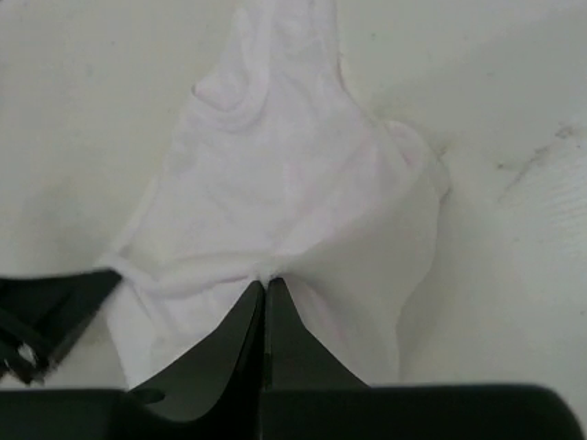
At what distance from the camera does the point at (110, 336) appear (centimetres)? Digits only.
46.4

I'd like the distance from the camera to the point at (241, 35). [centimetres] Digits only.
42.9

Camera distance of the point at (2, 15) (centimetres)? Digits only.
69.4

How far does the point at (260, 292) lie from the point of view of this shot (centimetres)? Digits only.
13.8

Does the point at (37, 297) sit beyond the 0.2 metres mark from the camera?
yes

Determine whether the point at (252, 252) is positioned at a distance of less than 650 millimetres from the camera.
yes

